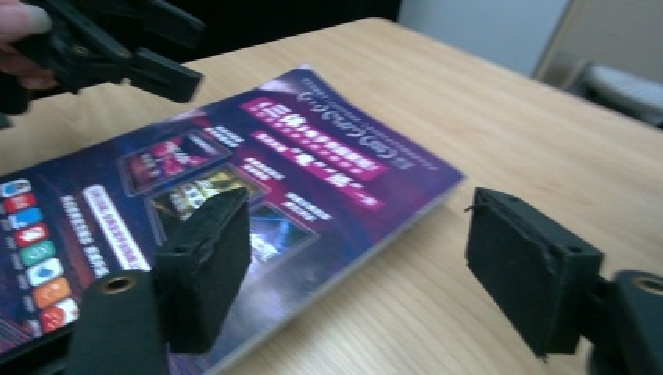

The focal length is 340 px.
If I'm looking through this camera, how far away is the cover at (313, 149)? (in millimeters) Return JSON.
{"value_mm": 244}
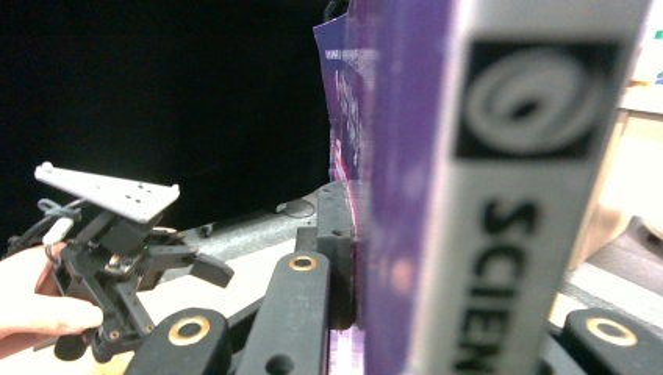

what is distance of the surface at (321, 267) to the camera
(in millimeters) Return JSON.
{"value_mm": 79}
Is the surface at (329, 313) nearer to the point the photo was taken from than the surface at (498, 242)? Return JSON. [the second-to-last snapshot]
{"value": false}
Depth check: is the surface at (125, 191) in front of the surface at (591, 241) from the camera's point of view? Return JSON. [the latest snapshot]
{"value": true}
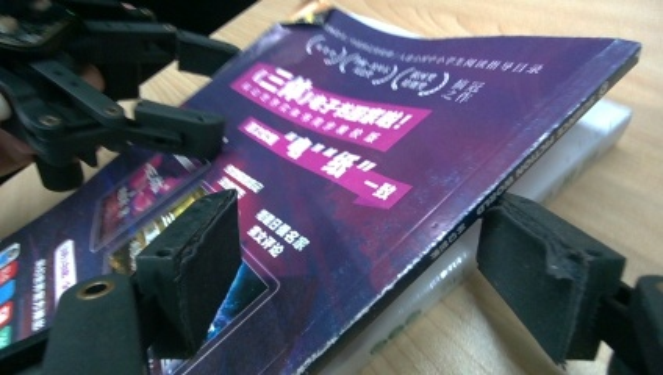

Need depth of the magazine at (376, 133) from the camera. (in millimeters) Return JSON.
{"value_mm": 144}
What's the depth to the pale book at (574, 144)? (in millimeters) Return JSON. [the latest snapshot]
{"value_mm": 125}
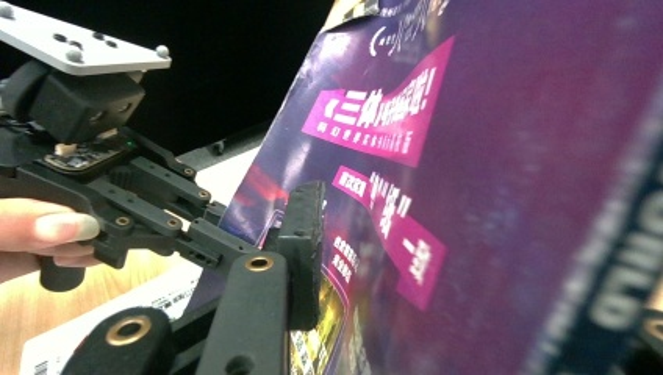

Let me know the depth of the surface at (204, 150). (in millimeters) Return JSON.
{"value_mm": 1615}
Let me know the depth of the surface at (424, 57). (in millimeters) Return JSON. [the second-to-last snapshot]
{"value_mm": 162}
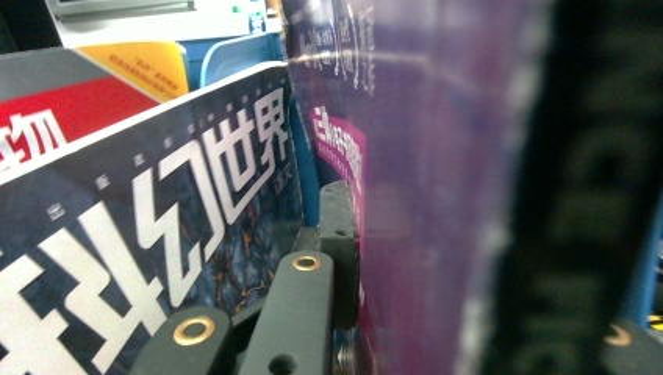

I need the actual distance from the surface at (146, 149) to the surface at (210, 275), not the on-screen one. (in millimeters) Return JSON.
{"value_mm": 54}
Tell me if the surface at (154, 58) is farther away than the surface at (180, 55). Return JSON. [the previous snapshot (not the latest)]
{"value": false}
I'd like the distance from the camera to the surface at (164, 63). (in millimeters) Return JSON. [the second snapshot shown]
{"value_mm": 1089}
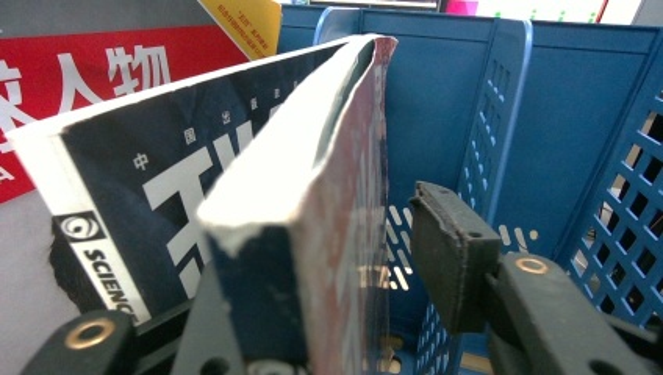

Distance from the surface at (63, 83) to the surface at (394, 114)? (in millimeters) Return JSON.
{"value_mm": 179}
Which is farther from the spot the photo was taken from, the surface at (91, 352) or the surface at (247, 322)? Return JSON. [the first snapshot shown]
{"value": "surface at (247, 322)"}
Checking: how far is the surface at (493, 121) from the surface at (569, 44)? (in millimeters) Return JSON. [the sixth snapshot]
{"value_mm": 82}
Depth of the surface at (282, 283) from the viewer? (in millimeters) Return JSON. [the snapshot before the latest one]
{"value_mm": 71}
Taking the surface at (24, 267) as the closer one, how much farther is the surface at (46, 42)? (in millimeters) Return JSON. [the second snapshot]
{"value_mm": 686}
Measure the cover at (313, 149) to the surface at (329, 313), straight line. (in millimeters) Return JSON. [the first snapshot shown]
{"value_mm": 112}
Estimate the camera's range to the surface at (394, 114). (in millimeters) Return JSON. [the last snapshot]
{"value_mm": 232}
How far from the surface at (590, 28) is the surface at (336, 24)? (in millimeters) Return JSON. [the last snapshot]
{"value_mm": 142}
